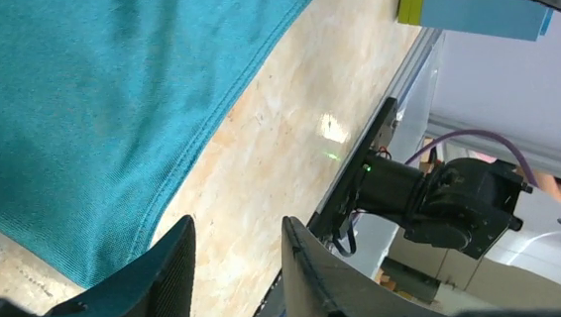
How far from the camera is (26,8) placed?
0.359 ft

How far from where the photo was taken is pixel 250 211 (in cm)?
28.8

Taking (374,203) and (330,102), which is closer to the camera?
(330,102)

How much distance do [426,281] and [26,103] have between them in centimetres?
468.7

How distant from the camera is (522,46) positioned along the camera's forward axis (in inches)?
24.84

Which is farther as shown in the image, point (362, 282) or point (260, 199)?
point (260, 199)

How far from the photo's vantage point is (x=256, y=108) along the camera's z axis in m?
0.247

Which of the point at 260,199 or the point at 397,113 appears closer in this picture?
the point at 260,199

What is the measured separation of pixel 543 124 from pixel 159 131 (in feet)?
2.372

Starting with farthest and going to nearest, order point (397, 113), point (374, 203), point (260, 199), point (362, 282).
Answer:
point (397, 113), point (374, 203), point (260, 199), point (362, 282)

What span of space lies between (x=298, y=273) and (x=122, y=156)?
93 millimetres

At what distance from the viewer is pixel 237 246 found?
0.288 m

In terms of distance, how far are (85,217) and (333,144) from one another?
0.903 ft

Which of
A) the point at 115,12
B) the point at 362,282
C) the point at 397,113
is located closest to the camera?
the point at 362,282

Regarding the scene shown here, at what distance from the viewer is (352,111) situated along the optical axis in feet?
1.351

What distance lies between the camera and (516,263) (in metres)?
0.405

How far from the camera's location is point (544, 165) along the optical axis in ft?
2.449

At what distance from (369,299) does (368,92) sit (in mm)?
371

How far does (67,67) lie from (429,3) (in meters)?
0.360

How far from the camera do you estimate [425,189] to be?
0.438 metres

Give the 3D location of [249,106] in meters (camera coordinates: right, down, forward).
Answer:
(-0.018, -0.029, 0.238)

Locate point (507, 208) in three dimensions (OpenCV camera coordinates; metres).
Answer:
(0.203, 0.045, 0.403)

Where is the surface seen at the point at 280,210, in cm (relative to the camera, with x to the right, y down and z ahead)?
(-0.1, 4.1, 33.7)
